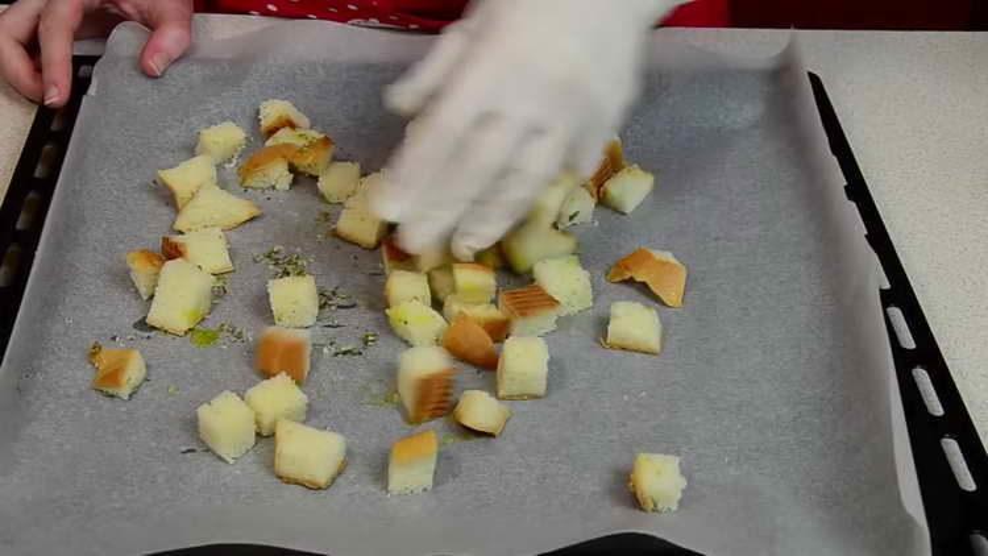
What distance is the toasted bread cube seen at [215, 211] from the camera at? 942 mm
Whats the length of the toasted bread cube seen at [215, 211] 38 mm
